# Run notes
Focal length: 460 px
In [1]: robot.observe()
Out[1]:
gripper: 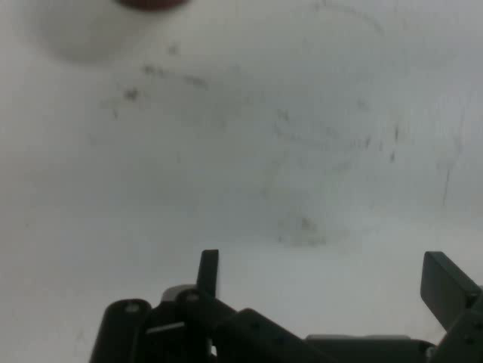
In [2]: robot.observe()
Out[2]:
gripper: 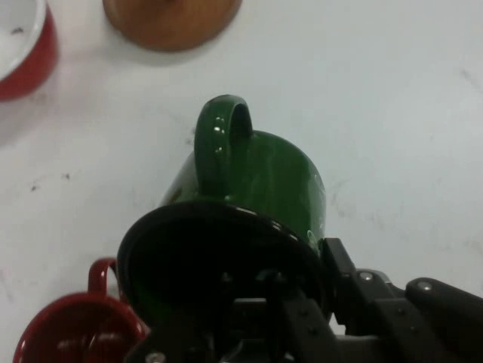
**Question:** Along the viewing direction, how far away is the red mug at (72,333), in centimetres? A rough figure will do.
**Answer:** Roughly 36 centimeters

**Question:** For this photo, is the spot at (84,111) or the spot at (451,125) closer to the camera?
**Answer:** The spot at (451,125)

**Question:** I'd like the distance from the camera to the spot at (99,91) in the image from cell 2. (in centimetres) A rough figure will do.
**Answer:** Roughly 47 centimeters

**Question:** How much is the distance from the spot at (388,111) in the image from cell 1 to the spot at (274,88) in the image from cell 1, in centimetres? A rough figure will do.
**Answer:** Roughly 8 centimeters

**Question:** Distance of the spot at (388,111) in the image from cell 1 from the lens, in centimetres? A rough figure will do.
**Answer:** Roughly 33 centimeters

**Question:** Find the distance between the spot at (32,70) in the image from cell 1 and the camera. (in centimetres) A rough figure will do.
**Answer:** Roughly 34 centimeters

